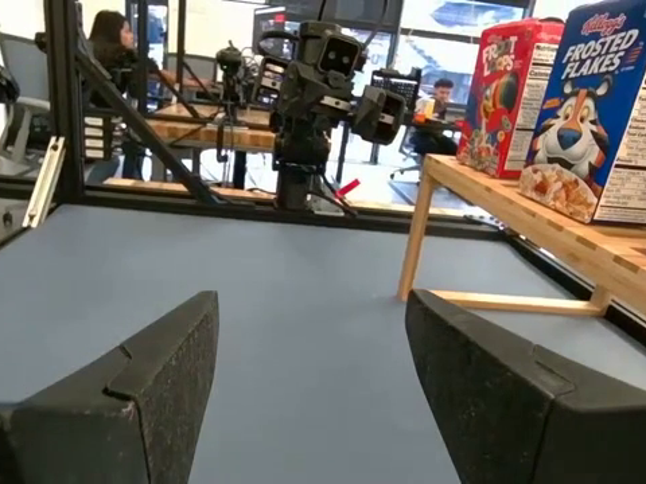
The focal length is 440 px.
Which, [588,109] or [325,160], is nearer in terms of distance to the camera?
[588,109]

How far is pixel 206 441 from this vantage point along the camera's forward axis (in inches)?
11.19

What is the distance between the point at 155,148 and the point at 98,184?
15.4cm

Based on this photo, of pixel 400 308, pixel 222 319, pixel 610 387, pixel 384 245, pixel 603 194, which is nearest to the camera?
pixel 610 387

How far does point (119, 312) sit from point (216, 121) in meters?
1.400

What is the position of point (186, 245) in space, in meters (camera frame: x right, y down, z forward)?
(-0.185, 0.004, 0.576)

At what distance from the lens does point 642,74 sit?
246 millimetres

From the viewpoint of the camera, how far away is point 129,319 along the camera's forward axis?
15.62 inches

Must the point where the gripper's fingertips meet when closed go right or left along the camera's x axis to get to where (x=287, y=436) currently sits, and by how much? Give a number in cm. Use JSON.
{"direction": "left", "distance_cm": 2.5}

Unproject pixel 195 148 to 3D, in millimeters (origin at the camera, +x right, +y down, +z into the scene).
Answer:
(-504, -369, 1678)

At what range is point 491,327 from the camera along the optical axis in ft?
0.288

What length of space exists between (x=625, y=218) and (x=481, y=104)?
0.181 meters

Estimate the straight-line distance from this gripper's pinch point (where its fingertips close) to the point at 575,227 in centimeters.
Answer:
21.7

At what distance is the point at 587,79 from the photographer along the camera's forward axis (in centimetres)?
28.0

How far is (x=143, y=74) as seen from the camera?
182.3cm

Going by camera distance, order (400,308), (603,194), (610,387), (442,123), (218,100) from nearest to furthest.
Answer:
(610,387) < (603,194) < (400,308) < (218,100) < (442,123)

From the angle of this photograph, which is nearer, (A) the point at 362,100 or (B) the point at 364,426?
(B) the point at 364,426

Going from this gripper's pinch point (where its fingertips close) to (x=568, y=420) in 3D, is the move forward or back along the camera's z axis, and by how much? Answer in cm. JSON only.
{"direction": "back", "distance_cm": 4.8}

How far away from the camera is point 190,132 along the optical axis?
1613 mm

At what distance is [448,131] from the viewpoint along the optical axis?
4447mm

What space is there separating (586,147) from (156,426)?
0.295 metres

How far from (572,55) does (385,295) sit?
0.306 m

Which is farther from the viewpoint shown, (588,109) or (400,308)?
(400,308)

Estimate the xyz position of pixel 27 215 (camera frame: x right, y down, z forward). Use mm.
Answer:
(-411, -36, 567)

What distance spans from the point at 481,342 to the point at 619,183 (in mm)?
240

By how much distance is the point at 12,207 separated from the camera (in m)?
0.650

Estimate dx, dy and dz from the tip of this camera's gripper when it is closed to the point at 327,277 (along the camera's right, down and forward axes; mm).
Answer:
(4, 27, 439)
